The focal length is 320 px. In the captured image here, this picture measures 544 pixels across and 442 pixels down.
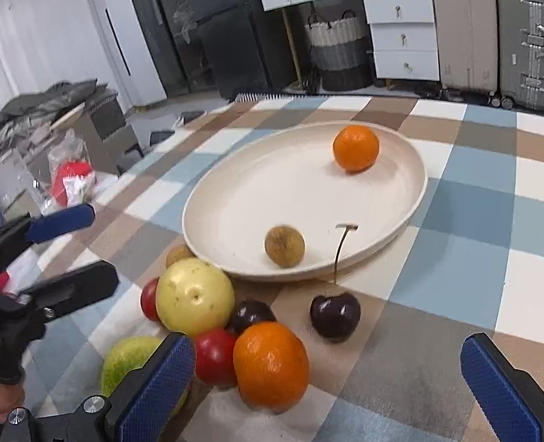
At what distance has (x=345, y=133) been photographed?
289 millimetres

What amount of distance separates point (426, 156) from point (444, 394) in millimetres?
240

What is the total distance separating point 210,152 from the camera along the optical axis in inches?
18.02

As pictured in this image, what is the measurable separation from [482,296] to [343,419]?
0.381 feet

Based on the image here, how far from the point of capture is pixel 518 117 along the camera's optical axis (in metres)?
0.316

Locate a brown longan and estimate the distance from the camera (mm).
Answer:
(283, 245), 226 mm

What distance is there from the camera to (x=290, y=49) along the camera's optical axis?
2.157 m

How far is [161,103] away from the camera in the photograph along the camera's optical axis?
3.523 meters

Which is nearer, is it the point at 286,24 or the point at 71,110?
the point at 71,110

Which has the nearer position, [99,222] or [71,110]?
[99,222]

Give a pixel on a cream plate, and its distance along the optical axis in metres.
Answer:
[261, 188], 0.329 metres

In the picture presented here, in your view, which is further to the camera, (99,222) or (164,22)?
(164,22)

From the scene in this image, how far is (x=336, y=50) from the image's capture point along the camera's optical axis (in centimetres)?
185.8

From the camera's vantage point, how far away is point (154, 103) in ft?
11.710

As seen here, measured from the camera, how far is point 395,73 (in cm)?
178.3

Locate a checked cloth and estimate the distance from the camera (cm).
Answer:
(472, 208), 22.8 cm

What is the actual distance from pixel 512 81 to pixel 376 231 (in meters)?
1.825

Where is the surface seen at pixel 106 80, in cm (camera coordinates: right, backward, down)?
(-215.3, -340.5, -177.4)

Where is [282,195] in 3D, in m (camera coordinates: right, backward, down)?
(0.010, -0.309, -0.024)

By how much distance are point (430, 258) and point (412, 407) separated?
0.107 m

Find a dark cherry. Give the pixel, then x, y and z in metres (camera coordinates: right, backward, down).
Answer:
(335, 313), at (0.035, -0.172, 0.052)
